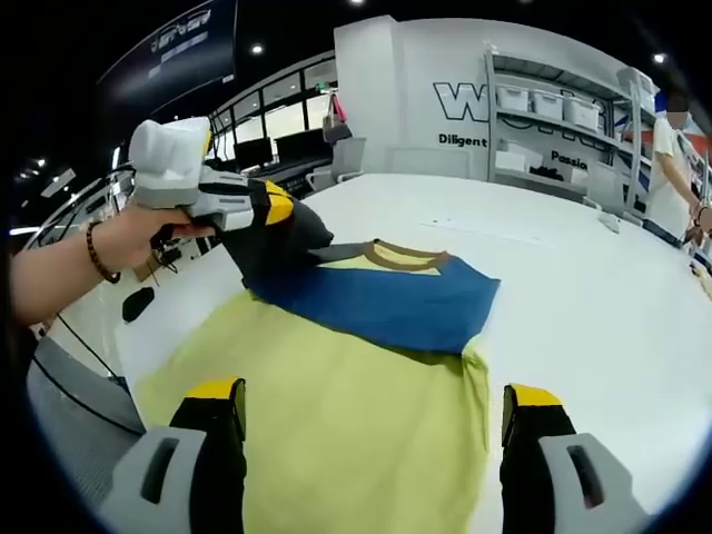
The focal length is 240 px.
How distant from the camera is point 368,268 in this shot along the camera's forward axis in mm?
340

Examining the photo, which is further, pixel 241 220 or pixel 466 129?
pixel 466 129

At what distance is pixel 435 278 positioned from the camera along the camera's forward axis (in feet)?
0.995

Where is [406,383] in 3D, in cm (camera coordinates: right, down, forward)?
(3.1, 9.0, 18.5)

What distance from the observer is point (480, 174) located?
2.173 m

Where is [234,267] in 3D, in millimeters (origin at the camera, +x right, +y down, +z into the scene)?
(-258, -20, 394)

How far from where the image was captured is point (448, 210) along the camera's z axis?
545mm

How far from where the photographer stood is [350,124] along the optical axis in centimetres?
220.3

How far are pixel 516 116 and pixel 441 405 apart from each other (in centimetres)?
235.8

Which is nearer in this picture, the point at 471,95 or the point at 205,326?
the point at 205,326

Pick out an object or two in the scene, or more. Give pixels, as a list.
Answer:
- white worktop (577, 300)

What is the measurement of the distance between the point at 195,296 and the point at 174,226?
7.87 inches

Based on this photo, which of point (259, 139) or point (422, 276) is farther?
point (259, 139)

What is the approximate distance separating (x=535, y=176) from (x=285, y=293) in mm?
2035

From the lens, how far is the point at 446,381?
181mm

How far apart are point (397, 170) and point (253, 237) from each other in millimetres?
1036

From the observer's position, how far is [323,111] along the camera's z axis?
9.318ft

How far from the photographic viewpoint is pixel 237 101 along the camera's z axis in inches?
124.05
